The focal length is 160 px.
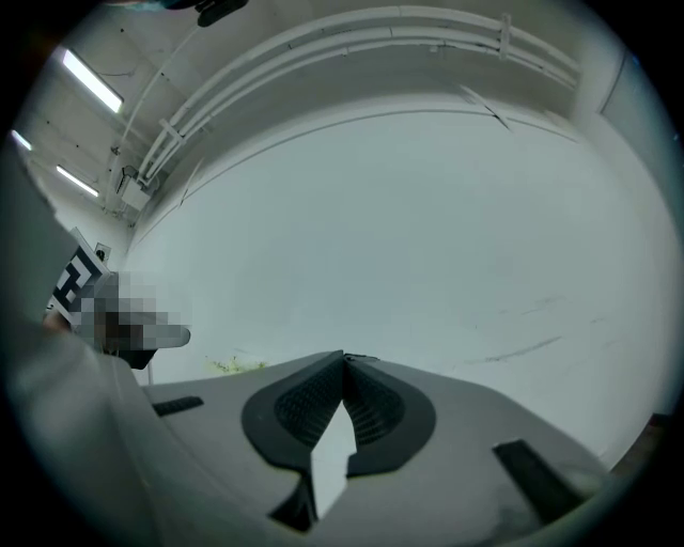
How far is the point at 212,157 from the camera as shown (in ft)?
4.136

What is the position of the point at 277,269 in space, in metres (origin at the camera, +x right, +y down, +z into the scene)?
(-0.221, -0.009, 0.514)

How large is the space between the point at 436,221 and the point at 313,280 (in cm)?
40.3

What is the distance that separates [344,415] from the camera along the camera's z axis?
33.7 cm

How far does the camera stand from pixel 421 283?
0.388m

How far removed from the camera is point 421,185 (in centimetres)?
47.4

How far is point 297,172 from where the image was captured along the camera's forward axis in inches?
25.86

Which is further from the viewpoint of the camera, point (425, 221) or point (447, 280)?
point (425, 221)

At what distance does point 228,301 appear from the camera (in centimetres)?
53.6

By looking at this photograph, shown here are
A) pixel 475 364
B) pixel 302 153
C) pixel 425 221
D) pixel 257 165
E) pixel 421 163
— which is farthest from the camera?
pixel 257 165

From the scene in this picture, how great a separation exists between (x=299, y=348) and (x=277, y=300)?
0.535 feet

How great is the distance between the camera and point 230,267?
1.917 feet

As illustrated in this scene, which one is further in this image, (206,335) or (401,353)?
(206,335)

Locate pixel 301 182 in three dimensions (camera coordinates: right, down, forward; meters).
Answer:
(-0.179, -0.385, 0.624)

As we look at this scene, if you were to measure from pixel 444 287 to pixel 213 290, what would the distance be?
2.765 ft

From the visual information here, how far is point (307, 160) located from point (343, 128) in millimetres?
303

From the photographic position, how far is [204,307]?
569mm

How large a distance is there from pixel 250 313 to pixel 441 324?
1.877ft

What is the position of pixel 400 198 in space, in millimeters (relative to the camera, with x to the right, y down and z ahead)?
(182, -240, 478)

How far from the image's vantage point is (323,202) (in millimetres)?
552

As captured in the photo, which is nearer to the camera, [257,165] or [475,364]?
[475,364]

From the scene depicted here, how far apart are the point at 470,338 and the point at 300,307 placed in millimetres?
458

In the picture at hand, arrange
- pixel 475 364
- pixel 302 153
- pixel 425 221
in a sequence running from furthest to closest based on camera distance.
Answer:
pixel 302 153 → pixel 425 221 → pixel 475 364
